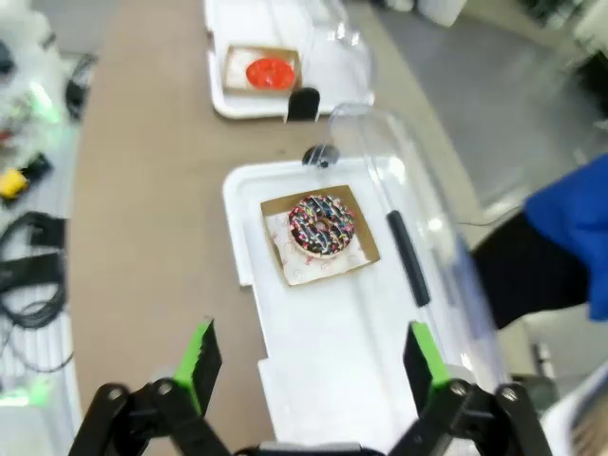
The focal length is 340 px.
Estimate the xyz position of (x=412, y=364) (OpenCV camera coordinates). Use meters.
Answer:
(0.042, 0.051, 0.124)

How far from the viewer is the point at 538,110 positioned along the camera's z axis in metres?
2.437

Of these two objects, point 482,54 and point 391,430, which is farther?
point 482,54

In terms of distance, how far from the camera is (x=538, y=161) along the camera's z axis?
2.134 m

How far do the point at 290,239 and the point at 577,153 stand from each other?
3203 millimetres

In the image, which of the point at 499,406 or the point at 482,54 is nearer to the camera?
the point at 499,406

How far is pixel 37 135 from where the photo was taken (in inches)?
25.30

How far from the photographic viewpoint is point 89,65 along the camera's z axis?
0.713m

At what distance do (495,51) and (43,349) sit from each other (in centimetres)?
379.7

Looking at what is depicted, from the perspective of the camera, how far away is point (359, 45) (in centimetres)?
50.2

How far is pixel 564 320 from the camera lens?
1.638 m

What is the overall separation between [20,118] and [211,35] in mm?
524

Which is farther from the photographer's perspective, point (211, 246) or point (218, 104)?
point (218, 104)

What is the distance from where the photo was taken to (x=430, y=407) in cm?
8.4

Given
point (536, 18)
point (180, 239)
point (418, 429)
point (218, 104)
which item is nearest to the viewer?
point (418, 429)

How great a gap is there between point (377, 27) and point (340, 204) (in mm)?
2440

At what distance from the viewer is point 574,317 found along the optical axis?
5.450ft

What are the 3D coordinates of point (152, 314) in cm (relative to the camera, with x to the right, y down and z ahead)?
(-20.3, 10.6, 42.2)

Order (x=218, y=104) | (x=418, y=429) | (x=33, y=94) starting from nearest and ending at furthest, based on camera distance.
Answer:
(x=418, y=429) → (x=218, y=104) → (x=33, y=94)

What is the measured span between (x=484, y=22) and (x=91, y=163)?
4.107 metres

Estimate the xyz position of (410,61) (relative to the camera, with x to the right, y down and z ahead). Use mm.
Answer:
(780, -1278, 2229)

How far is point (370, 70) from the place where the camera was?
550 mm

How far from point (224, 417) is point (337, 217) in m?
0.312
